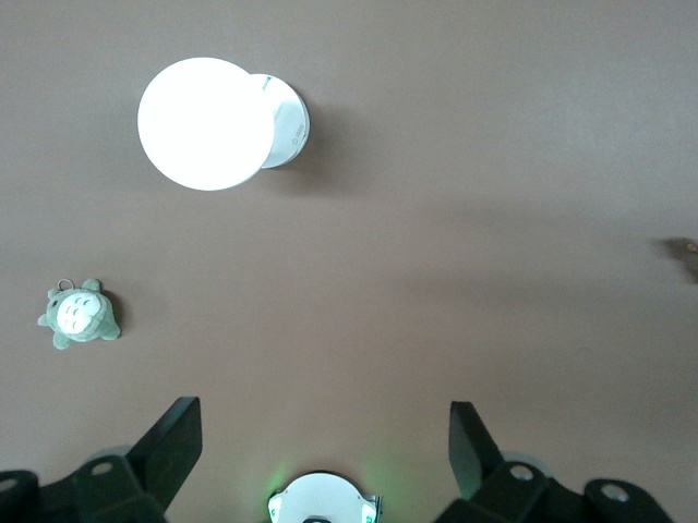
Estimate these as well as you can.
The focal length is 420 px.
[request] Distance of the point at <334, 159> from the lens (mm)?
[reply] I'd estimate 588 millimetres.
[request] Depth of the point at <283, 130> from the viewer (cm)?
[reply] The depth is 54.6 centimetres.
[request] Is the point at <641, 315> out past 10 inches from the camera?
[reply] yes
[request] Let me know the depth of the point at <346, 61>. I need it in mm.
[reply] It's 554 millimetres away.
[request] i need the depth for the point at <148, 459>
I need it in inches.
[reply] 4.5 inches.
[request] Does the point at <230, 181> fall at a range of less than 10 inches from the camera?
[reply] no
